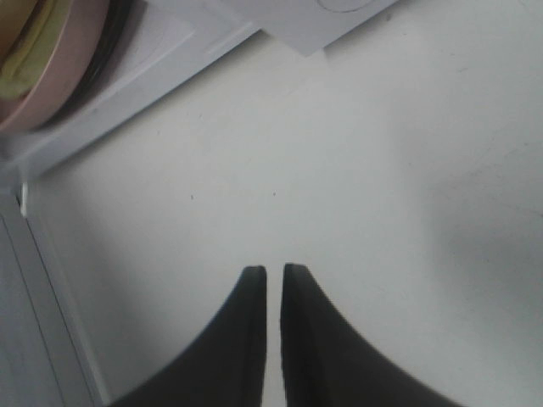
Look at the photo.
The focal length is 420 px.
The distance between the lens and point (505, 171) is 187 mm.
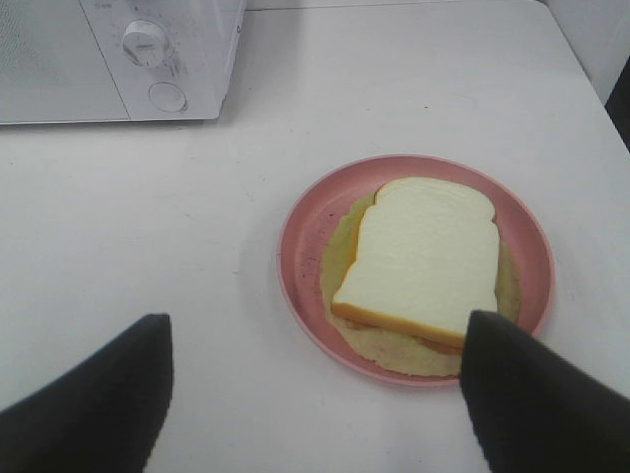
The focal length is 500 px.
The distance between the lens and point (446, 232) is 377 mm.
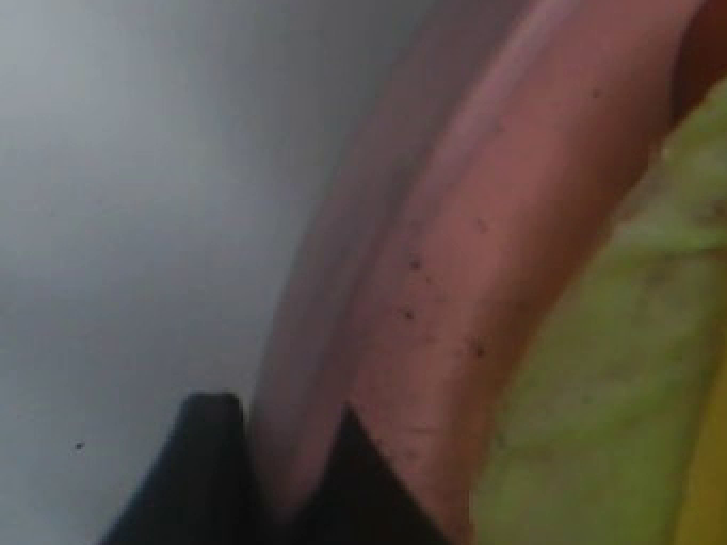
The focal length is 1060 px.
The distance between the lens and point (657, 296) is 119 mm.
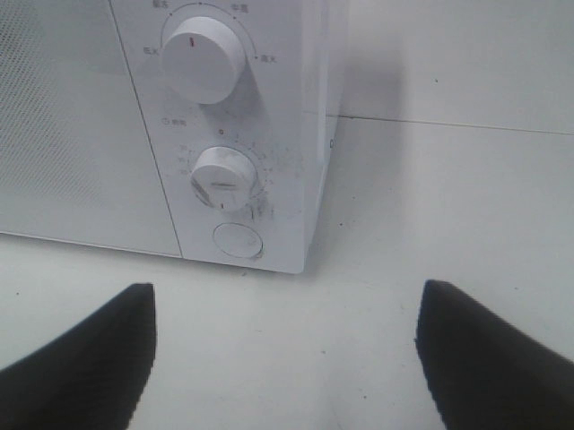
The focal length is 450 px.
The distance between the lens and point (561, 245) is 371 mm.
